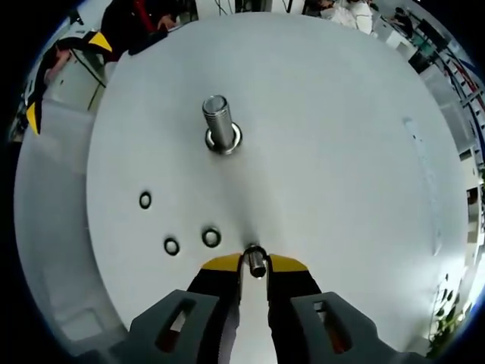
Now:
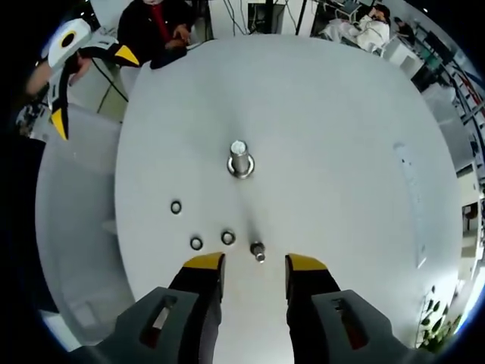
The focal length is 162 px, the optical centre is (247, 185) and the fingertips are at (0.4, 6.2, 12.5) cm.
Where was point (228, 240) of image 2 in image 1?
[212, 241]
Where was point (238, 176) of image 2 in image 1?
[221, 151]
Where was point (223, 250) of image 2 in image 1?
[207, 254]
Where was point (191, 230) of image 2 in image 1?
[164, 229]
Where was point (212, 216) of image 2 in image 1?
[191, 211]
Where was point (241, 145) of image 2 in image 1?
[219, 101]
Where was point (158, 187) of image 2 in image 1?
[127, 177]
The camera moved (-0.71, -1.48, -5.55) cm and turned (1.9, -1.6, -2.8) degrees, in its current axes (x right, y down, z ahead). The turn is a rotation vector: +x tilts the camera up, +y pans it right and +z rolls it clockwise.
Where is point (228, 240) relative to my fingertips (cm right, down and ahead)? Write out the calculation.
In image 1: (212, 241)
Lens distortion: small
Corrected for the turn = (212, 241) rotated by (-1.9, 1.6, 2.8) degrees = (213, 245)
Parallax in x = 213 - 228 = -15 px
Pixels from centre = 213 - 247 = -34 px
Depth = (focal length * move right - pixels from centre * move ahead) / parallax = (162 * (-0.71) - (-34) * (-5.55)) / (-15) = (-115.02 - 188.7) / (-15) = -303.72 / (-15) = 20.2 cm
Right of the camera ~ -2.5 cm
Down from the camera ~ 7.2 cm
From the fingertips = (right, down, depth) - fingertips = (-2.5, 7.2, 20.2) - (0.4, 6.2, 12.5) = (-2.9, 1.0, 7.7) cm
Between the fingers? no
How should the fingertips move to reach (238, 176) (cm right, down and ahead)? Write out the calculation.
In image 1: (221, 151)
Lens distortion: small
Corrected for the turn = (221, 151) rotated by (-1.9, 1.6, 2.8) degrees = (227, 156)
Parallax in y = 156 - 176 = -20 px
Pixels from centre = 156 - 185 = -29 px
Depth = (focal length * move down - pixels from centre * move ahead) / parallax = (162 * (-1.48) - (-29) * (-5.55)) / (-20) = (-239.76 - 160.95) / (-20) = -400.71 / (-20) = 20.0 cm
Right of the camera = (x - centre x) * depth / focal length = (238 - 247) * 20.0 / 162 = -1.1 cm
Down from the camera = (y - centre y) * depth / focal length = (176 - 185) * 20.0 / 162 = -1.1 cm
From the fingertips = (right, down, depth) - fingertips = (-1.1, -1.1, 20.0) - (0.4, 6.2, 12.5) = (-1.5, -7.3, 7.5) cm
Between the fingers? no
